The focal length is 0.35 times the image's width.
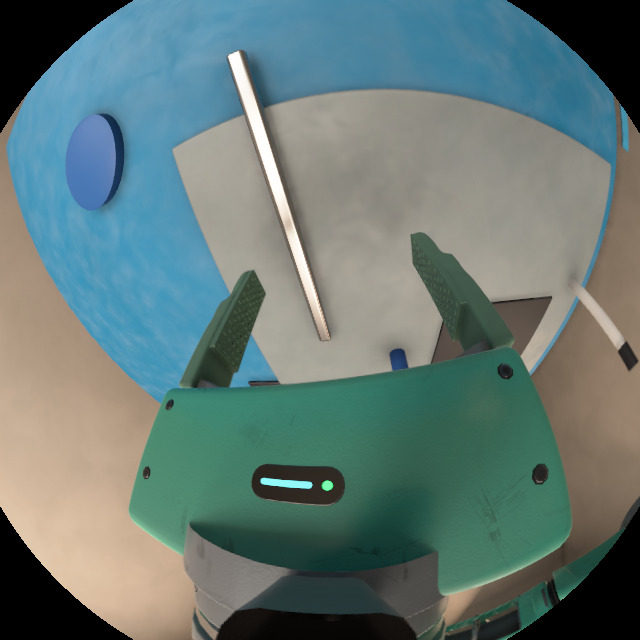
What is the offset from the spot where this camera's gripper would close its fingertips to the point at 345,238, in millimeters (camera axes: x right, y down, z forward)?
(12, -29, 29)

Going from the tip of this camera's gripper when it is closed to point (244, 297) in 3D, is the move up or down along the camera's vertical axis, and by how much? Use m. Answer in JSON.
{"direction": "down", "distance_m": 0.023}

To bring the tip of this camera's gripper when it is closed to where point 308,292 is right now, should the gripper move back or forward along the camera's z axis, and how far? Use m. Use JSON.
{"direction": "forward", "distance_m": 0.055}

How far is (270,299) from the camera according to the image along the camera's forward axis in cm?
21.6

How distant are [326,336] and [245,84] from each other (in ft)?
0.774

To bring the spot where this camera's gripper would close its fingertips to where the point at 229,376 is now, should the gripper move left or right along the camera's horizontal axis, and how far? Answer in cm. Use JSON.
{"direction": "left", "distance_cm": 5.5}

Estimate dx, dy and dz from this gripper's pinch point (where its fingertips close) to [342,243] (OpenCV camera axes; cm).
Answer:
(1.0, -2.6, 3.2)

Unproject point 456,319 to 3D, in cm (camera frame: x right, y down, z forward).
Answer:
(5.5, 0.0, 7.8)

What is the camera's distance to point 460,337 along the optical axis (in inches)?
3.27

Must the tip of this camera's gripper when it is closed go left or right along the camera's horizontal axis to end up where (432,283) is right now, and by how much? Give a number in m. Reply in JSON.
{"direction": "right", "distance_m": 0.048}

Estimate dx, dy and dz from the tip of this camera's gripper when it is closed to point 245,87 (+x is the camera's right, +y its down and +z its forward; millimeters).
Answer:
(-56, -115, -60)

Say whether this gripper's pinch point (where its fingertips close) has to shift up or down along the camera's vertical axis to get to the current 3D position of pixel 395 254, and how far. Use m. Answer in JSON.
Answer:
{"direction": "up", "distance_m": 0.019}

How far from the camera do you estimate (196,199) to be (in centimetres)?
14.7

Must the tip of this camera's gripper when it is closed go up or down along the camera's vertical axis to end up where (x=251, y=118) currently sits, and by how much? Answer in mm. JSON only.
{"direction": "up", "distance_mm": 96}

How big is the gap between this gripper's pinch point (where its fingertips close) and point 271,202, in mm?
71

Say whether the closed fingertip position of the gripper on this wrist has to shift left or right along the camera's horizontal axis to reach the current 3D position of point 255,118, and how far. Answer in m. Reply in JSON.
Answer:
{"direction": "left", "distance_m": 0.050}

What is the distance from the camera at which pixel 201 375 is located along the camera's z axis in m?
0.087

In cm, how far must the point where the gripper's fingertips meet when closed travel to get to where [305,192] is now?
6.1
